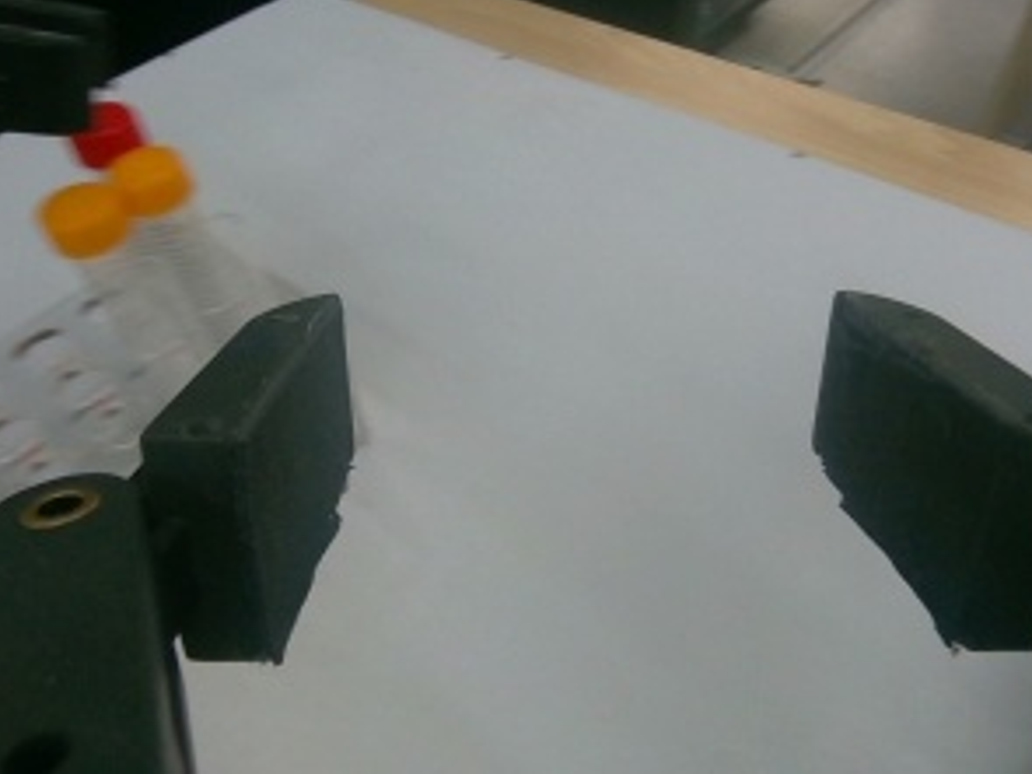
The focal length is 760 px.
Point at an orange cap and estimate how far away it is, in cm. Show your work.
Pixel: (85, 218)
Endpoints: (70, 186), (104, 255)
Apparent size = √((104 − 70)² + (255 − 186)²) = 77 px
Physical size ≈ 2.1 cm
Depth = focal length × physical size / apparent size = 760 × 2.1 / 77 = 20.7 cm
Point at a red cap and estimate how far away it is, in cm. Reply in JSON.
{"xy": [117, 134], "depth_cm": 21.9}
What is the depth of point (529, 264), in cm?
35.8
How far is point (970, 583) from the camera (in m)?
0.074
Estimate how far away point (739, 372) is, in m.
0.307
